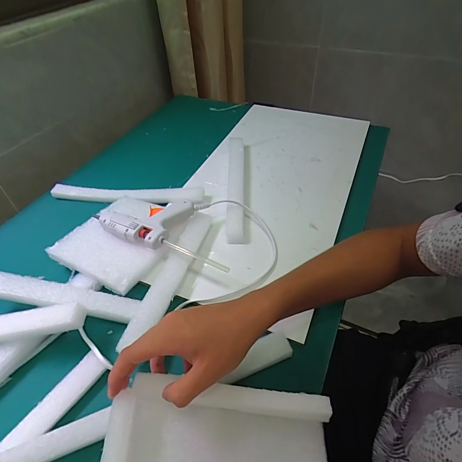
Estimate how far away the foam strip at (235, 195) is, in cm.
59.5
